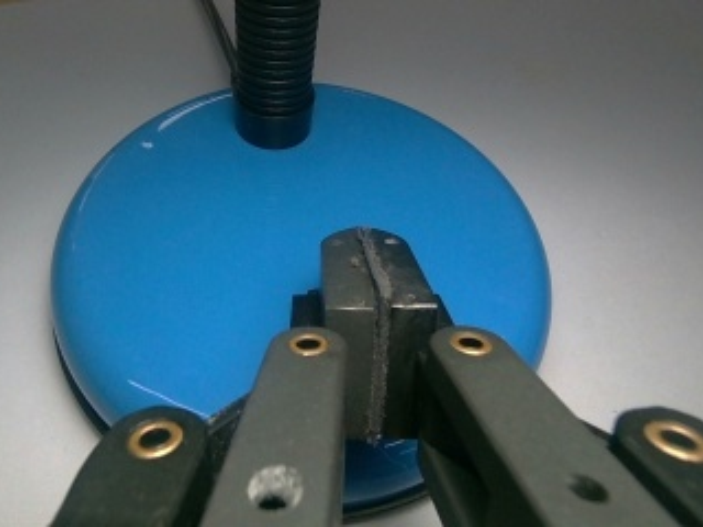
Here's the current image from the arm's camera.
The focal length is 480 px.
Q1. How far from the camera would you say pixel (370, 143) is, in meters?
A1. The camera is 0.154 meters from pixel (370, 143).

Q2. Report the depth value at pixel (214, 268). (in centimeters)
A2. Pixel (214, 268) sits about 11.8 centimeters away.

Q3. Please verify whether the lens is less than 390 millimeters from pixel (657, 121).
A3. yes

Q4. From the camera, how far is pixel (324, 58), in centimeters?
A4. 22.4 centimeters or so.

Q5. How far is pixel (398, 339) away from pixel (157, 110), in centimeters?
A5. approx 15.7 centimeters

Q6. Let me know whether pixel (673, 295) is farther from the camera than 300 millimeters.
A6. no

